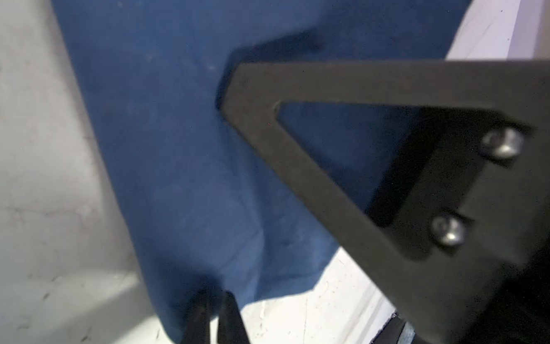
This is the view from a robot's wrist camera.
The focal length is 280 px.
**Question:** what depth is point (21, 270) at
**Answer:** About 6.1cm.

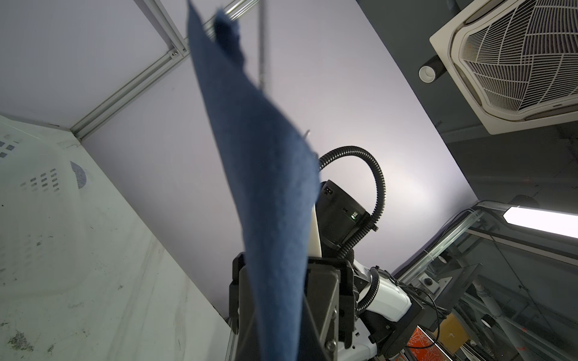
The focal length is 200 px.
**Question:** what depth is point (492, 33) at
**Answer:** About 137.0cm.

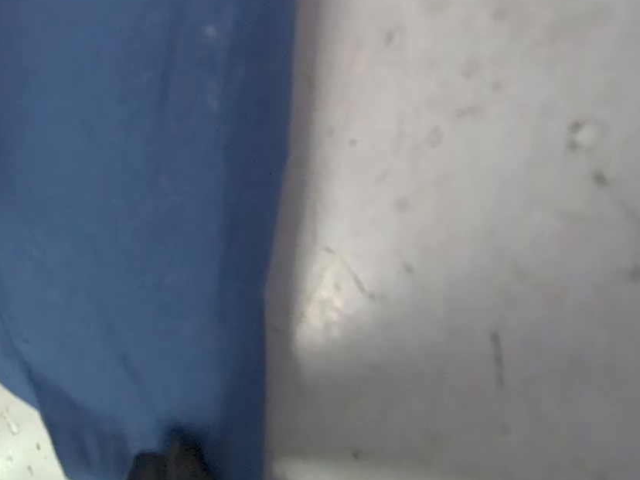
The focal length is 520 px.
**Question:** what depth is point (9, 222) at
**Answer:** About 9.9cm.

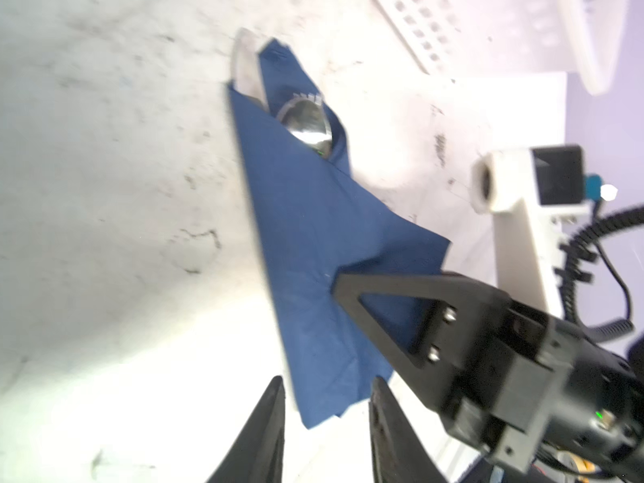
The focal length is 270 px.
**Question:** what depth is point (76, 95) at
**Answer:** About 10.8cm.

